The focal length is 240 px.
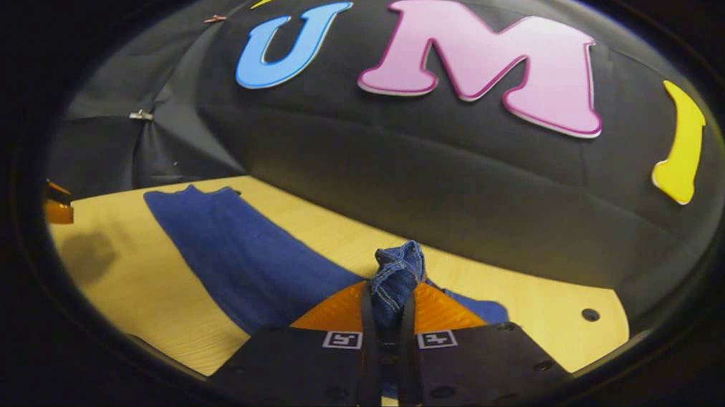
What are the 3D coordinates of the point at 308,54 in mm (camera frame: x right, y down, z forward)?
(-123, -346, 369)

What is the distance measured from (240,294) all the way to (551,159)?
45.9 centimetres

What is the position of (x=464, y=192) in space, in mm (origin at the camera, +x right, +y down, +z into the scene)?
(180, -21, 374)

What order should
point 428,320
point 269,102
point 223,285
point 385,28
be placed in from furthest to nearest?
point 269,102
point 385,28
point 223,285
point 428,320

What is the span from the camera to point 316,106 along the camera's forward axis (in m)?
0.42

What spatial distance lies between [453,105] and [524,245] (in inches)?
12.80

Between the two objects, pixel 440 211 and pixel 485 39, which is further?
pixel 440 211

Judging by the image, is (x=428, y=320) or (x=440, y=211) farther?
(x=440, y=211)

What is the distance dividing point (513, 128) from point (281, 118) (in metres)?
0.47

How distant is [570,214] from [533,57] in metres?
0.32

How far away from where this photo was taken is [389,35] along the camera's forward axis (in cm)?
29.2

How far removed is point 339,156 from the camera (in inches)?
17.93

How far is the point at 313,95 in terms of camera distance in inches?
16.21

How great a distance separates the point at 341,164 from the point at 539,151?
375 mm

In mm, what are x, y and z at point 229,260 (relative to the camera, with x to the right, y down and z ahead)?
(-140, 68, 203)

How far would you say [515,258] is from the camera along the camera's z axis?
372 millimetres

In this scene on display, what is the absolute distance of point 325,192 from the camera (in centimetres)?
51.5

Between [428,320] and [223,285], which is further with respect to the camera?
[223,285]

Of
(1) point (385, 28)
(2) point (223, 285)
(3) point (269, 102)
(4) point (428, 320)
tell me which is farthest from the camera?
(3) point (269, 102)

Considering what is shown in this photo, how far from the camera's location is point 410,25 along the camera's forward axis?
26.6cm

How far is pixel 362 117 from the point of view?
1.288 feet

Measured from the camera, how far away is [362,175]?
45.4 cm

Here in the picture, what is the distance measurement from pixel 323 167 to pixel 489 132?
1.117 feet
